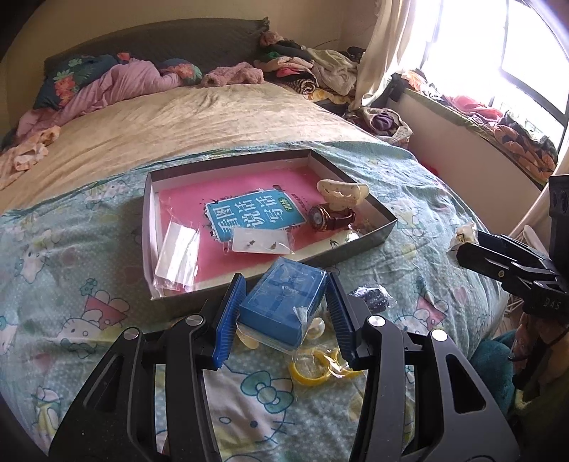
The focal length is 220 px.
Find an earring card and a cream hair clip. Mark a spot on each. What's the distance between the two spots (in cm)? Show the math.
Earring card: pixel (261, 242), depth ≈ 24.5 cm
Cream hair clip: pixel (341, 193), depth ≈ 29.2 cm
Difference in the image plane ≈ 12.1 cm
Depth difference = 29.2 − 24.5 = 4.7 cm
Distance = √(difference in the image plane² + depth difference²) = √(12.1² + 4.7²) = 13.0 cm
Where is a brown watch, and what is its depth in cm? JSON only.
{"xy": [328, 218], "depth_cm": 26.2}
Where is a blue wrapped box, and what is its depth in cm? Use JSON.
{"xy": [282, 302], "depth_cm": 9.2}
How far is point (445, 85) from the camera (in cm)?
130.1
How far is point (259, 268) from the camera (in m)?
0.23
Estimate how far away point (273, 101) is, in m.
0.87
